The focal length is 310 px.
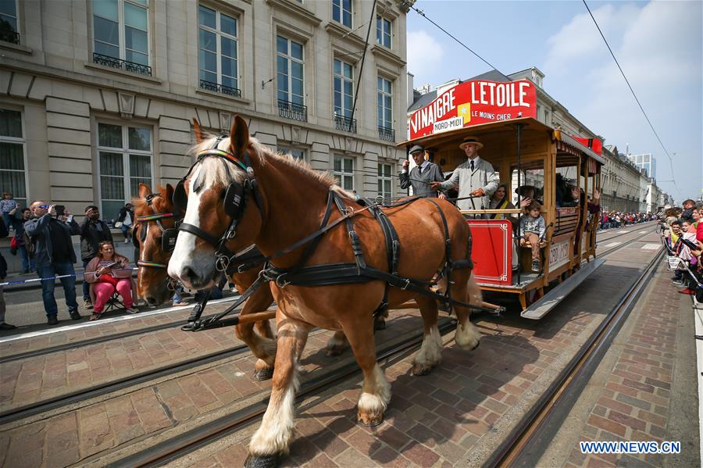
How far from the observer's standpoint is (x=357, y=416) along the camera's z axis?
259 centimetres

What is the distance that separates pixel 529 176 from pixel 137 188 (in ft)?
44.9

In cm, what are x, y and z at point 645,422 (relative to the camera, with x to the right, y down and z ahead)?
(242, 155, 254)

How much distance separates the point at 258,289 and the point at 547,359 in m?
3.38

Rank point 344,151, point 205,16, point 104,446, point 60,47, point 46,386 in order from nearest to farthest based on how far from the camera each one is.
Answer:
point 104,446 < point 46,386 < point 60,47 < point 205,16 < point 344,151

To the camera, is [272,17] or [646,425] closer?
[646,425]

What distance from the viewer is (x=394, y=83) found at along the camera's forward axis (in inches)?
771

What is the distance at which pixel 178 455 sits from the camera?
216 cm

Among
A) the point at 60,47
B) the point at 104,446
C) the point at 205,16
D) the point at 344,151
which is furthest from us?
the point at 344,151

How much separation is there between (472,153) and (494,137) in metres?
1.38

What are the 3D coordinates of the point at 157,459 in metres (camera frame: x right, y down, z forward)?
(-1.32, 1.54, 2.10)

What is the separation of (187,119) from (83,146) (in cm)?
334

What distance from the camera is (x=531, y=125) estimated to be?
14.4 feet

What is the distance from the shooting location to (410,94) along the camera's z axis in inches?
1013

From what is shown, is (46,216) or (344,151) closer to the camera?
(46,216)

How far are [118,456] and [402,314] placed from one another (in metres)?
4.19

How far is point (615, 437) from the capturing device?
2.38m

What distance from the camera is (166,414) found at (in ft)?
8.59

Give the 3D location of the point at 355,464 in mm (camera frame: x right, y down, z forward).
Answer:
(24, 1581, 2119)

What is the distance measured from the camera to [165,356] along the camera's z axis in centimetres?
371

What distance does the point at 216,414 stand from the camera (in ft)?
8.61

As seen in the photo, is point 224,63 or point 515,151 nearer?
point 515,151

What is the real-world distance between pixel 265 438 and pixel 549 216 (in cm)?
503
